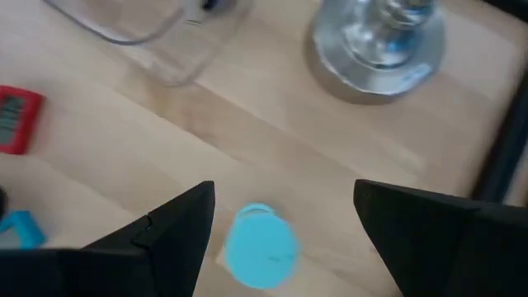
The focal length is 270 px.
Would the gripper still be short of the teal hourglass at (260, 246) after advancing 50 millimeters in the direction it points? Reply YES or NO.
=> NO
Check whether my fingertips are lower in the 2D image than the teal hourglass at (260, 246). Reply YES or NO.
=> NO
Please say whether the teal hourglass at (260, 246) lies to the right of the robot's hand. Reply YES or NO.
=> NO
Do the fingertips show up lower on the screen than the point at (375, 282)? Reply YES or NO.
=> NO
